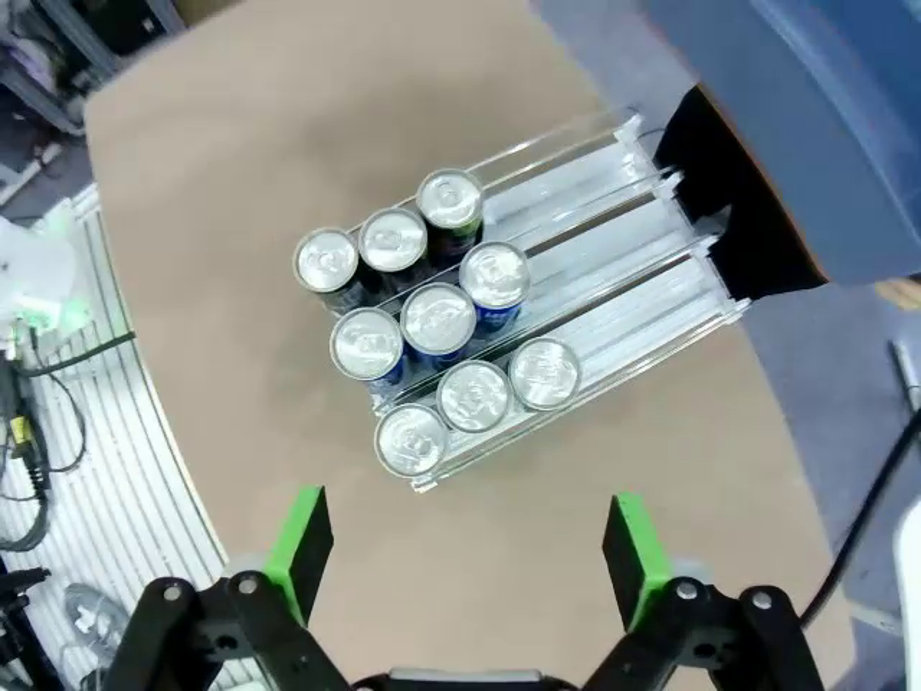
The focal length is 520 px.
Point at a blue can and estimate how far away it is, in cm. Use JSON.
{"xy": [494, 267], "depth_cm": 36.8}
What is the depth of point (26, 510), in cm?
60.4
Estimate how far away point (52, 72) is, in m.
1.23
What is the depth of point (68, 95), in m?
1.28
